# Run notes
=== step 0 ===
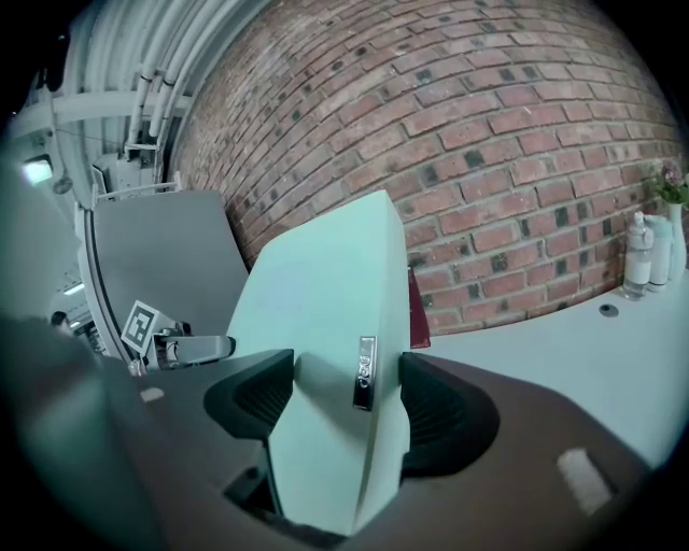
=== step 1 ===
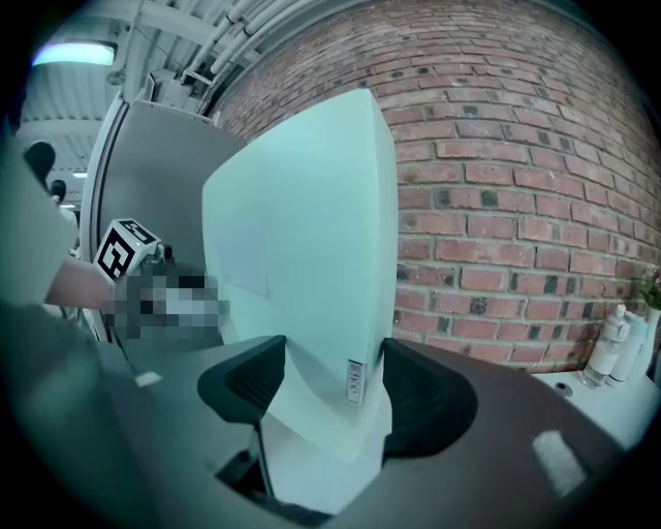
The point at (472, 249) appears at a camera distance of 265 millimetres.
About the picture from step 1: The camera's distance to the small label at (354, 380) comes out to 74 millimetres.
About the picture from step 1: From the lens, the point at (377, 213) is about 61 millimetres away.
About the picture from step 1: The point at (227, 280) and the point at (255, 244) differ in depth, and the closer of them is the point at (255, 244).
